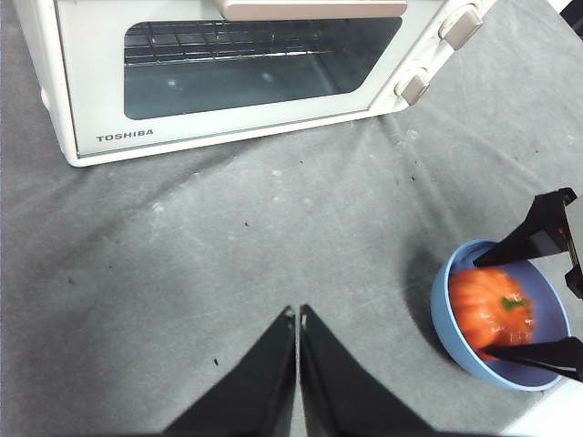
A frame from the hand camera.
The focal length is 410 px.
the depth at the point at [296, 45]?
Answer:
Looks like 47.5 centimetres.
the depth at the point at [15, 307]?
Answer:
Looks like 28.7 centimetres.
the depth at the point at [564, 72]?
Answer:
Looks like 75.8 centimetres.
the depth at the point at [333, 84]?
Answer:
Looks like 46.6 centimetres.
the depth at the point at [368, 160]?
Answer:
Looks like 47.6 centimetres.
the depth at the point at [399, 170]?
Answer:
Looks like 48.6 centimetres.
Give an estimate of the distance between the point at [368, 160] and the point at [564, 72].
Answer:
Approximately 53.4 centimetres.
